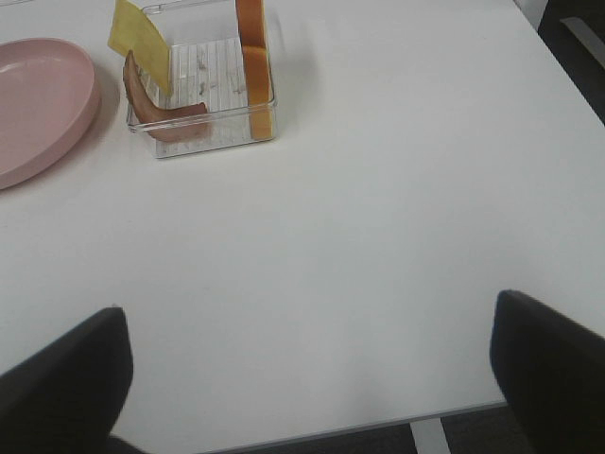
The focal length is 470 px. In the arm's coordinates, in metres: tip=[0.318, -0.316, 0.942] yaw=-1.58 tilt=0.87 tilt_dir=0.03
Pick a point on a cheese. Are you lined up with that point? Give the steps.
Cheese: at (138, 42)
Spot straight below the gripper: (309, 417)
Gap right in the image: about -0.165 m
Gap up in the image: about 0.340 m
Image right, in the arm's axes = (cos(yaw), sin(yaw)) = (cos(-1.58), sin(-1.58)) = (-0.009, -1.000)
Image up, in the arm's axes = (-sin(yaw), cos(yaw)) = (1.000, -0.009)
Move = gap right * image right + gap up * image up = -0.165 * (-0.009, -1.000) + 0.340 * (1.000, -0.009) = (0.341, 0.162) m
Goal = tip + move = (0.318, -0.316) + (0.341, 0.162) = (0.659, -0.154) m
Distance to move = sqrt(0.341^2 + 0.162^2) = 0.378 m
Lined up (within 0.02 m)? 0.378 >= 0.02, so no
